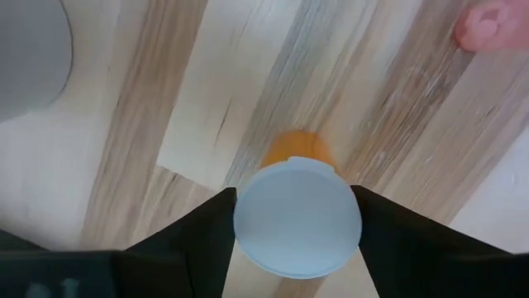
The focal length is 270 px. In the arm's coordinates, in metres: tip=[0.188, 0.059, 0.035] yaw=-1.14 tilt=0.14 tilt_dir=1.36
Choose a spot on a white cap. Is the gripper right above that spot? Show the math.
White cap: at (298, 219)
Where the gripper would land: (291, 198)
Error right in the picture ≈ 0.003 m
Error up in the picture ≈ 0.003 m
Picture right, in the arm's axes = (cos(yaw), sin(yaw)) = (cos(-1.14), sin(-1.14)) = (0.418, -0.909)
Picture up, in the arm's axes = (-sin(yaw), cos(yaw)) = (0.909, 0.418)
Move = error right × picture right + error up × picture up = 0.003 × (0.418, -0.909) + 0.003 × (0.909, 0.418) = (0.004, -0.001) m
New position = tip + move = (0.188, 0.059) + (0.004, -0.001) = (0.192, 0.058) m
Distance to move = √(0.004² + (-0.001)²) = 0.004 m
Lined up (within 0.02 m)? 0.004 < 0.02, so yes
